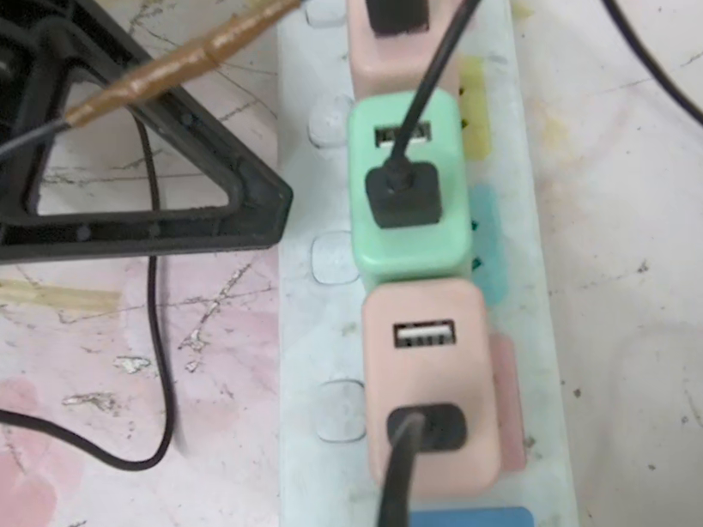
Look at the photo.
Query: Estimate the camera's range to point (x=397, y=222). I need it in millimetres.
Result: 135
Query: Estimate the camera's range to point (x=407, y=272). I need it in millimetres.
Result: 136
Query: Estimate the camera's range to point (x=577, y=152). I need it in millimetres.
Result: 203
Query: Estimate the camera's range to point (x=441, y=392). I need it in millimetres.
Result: 124
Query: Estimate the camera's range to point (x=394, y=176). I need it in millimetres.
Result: 129
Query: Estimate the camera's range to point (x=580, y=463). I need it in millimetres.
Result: 173
